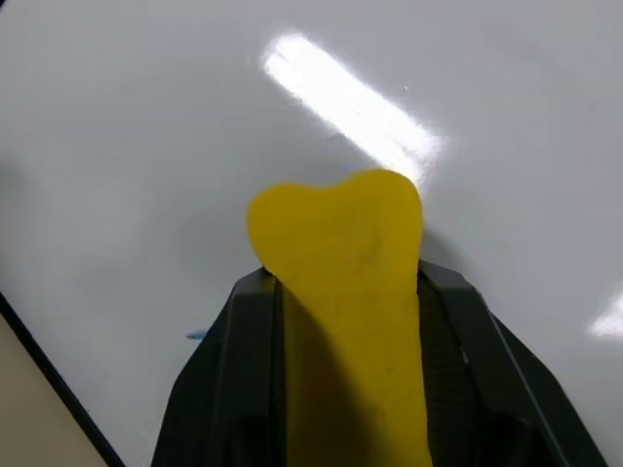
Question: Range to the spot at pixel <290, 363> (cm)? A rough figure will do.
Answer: About 9 centimeters.

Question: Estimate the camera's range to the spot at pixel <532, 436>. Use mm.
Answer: Around 62 millimeters.

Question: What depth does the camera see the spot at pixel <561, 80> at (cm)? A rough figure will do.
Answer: 12 centimeters.

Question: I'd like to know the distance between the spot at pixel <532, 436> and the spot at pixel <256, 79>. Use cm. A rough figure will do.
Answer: Around 12 centimeters, point to point.

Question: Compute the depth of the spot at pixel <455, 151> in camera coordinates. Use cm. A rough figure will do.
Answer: Roughly 13 centimeters.

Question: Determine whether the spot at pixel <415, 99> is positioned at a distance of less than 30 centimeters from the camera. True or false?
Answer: True.

